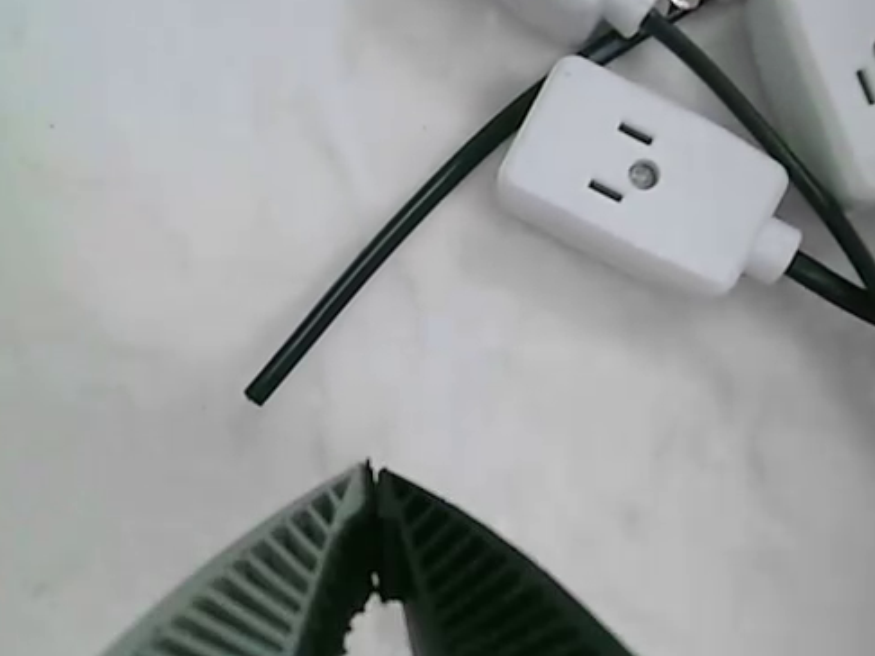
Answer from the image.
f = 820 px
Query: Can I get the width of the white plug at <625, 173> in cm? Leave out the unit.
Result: 2.9
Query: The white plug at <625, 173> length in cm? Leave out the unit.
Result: 5.3
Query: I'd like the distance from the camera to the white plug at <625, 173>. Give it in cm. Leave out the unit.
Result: 14.3
